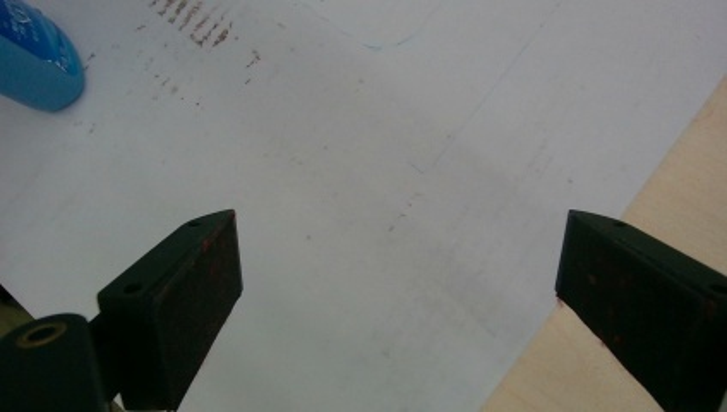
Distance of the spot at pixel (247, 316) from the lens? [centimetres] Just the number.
24.0
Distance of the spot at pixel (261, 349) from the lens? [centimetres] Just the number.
23.6
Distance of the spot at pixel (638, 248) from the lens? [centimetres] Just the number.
7.5
